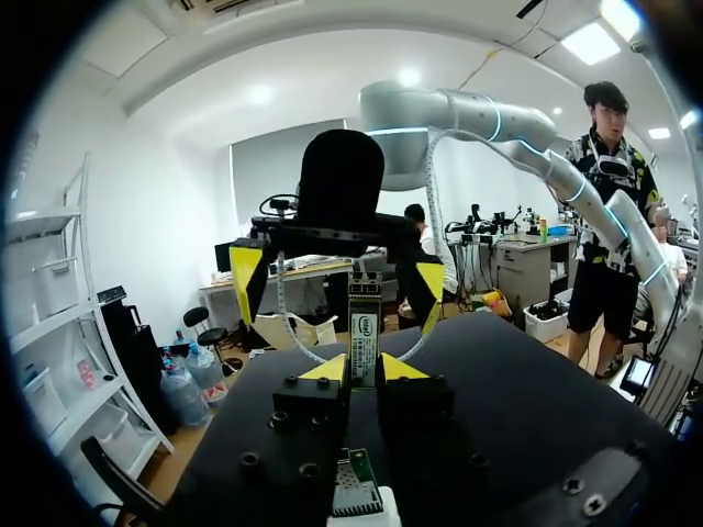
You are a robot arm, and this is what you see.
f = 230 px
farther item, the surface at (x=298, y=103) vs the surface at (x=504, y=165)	the surface at (x=504, y=165)
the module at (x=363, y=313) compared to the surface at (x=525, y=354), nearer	the module at (x=363, y=313)
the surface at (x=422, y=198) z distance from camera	2.85 m
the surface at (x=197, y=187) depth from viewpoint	2.21 m
